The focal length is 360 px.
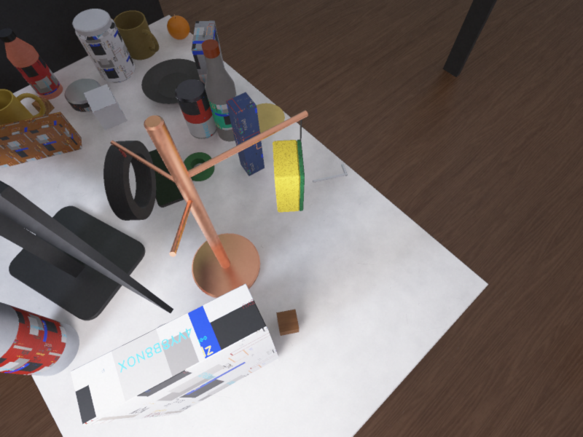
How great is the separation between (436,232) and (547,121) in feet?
3.281

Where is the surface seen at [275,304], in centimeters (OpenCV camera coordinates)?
(-2.9, 15.8, 65.5)

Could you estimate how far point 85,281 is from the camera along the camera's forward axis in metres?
0.668

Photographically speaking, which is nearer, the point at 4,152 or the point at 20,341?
the point at 20,341

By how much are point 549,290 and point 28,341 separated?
71.85 inches

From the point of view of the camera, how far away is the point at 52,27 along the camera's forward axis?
0.928 meters

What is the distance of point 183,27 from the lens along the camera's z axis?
0.956 metres

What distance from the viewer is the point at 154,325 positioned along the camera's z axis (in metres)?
0.640

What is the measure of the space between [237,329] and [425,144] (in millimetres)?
1814

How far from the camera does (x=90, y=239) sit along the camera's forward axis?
2.322ft

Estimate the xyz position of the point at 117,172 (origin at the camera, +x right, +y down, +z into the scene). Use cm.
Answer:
(-21.5, -5.7, 43.9)

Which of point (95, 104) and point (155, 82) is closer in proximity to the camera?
point (95, 104)

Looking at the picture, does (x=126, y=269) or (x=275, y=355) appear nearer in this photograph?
(x=275, y=355)

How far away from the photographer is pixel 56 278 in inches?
26.42

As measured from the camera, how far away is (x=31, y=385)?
1.392 meters

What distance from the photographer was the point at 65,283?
666 millimetres

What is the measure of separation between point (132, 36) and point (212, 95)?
14.78 inches

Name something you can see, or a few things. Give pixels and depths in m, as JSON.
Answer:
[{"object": "cube", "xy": [288, 322], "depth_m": 0.607}, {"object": "box", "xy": [246, 130], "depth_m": 0.662}]
